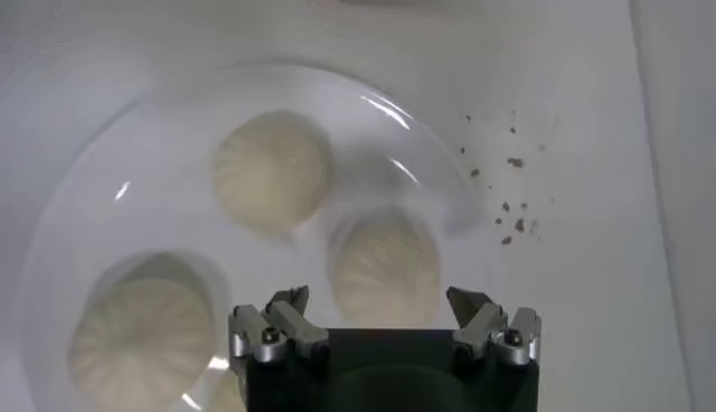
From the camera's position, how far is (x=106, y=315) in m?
0.24

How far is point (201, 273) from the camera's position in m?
0.26

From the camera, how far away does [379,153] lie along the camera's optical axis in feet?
0.95

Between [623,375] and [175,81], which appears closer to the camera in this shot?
[175,81]

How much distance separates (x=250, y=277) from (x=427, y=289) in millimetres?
136

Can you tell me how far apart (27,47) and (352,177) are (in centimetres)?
25.1

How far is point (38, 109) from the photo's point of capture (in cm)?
25.7

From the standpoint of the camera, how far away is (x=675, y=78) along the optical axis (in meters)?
0.35

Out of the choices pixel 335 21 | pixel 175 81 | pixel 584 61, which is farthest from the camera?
pixel 584 61

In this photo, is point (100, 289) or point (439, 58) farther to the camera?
point (439, 58)

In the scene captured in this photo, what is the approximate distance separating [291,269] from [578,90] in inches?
12.24

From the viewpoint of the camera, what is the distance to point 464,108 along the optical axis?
320 millimetres

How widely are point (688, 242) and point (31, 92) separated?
54.8 cm

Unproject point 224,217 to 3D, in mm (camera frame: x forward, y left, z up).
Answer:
(267, 101, -7)

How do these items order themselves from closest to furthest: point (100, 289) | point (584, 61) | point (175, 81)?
1. point (100, 289)
2. point (175, 81)
3. point (584, 61)

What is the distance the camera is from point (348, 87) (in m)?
0.28

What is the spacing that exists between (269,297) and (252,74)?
0.16 meters

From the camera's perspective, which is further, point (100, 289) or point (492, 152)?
point (492, 152)

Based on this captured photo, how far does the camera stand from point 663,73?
0.35m

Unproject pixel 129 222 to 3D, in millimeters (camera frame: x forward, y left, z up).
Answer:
(252, 161, -10)

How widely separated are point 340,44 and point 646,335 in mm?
369

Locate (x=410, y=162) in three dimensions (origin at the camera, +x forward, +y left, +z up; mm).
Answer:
(294, -38, 36)

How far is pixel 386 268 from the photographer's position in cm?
28.5
